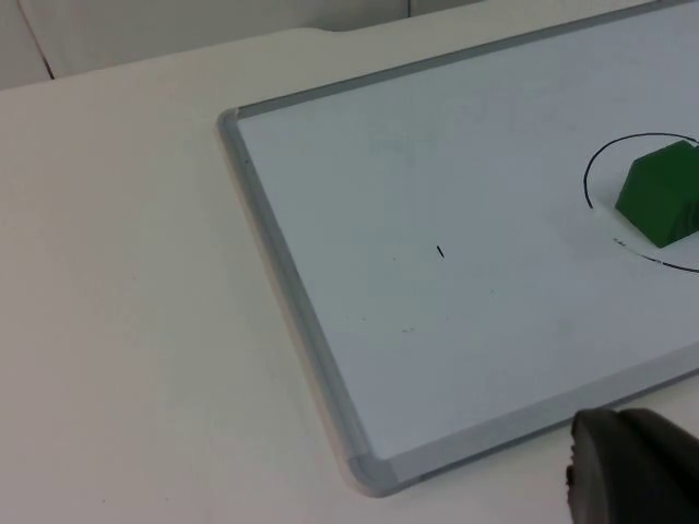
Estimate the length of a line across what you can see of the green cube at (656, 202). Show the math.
Physical size ~ 6.9 cm
Edge pixels: (656, 151), (656, 246)
Size in pixels = 246 - 151 = 95 px
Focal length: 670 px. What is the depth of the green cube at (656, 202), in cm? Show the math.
Depth = focal length * physical size / size in pixels = 670 * 6.9 / 95 = 48.7 cm
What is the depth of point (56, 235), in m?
0.537
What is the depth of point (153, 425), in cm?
42.4
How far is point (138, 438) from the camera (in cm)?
41.8
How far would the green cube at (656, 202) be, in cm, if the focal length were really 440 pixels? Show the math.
Depth = focal length * physical size / size in pixels = 440 * 6.9 / 95 = 32.0 cm
